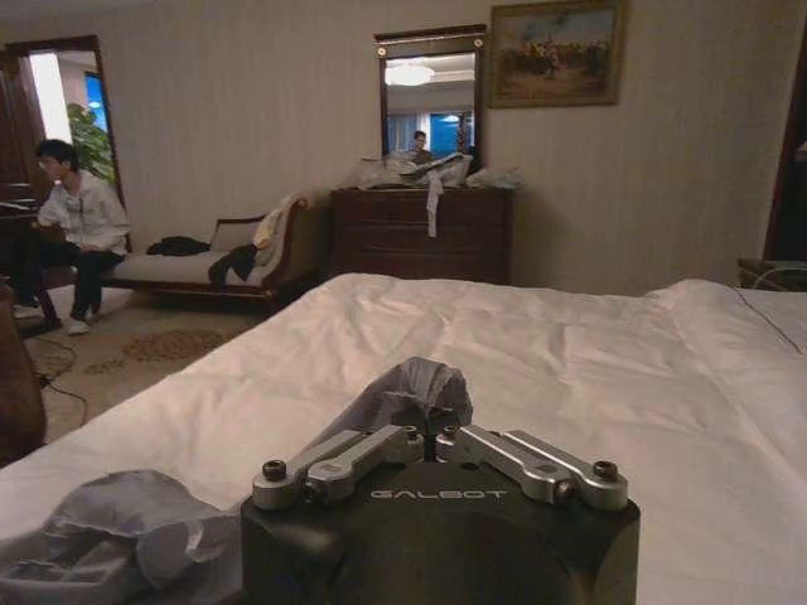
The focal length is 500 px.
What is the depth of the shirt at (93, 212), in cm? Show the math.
Real span: about 45.9 cm
Edge pixels: (76, 242), (109, 186)
Span in the image = sqrt((109 - 76)^2 + (242 - 186)^2) = 65 px
Distance from the camera = focal length * real span / span in the image = 500 * 45.9 / 65 = 353.1 cm
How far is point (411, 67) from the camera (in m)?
3.39
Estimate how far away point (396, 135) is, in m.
3.54
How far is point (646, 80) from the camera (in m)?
3.11
